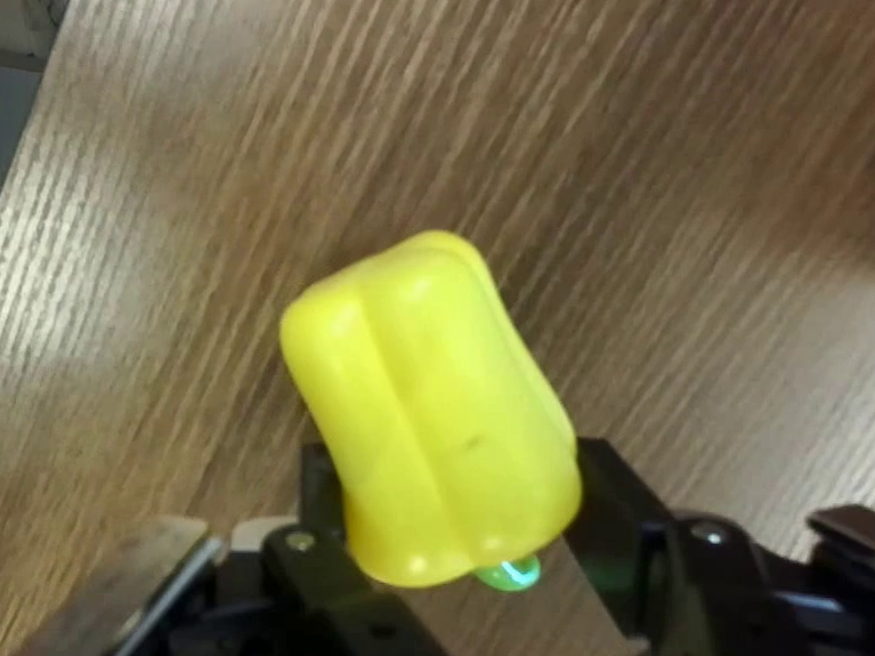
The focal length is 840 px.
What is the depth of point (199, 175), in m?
0.195
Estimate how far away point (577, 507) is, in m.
0.160
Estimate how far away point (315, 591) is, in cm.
10.9
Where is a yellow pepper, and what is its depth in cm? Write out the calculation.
Pixel: (431, 401)
Endpoints: (380, 254), (488, 569)
Size in pixels = √((488 − 380)² + (569 − 254)²) = 333 px
True size ≈ 6.4 cm
Distance = focal length × true size / size in pixels = 840 × 6.4 / 333 = 16.1 cm
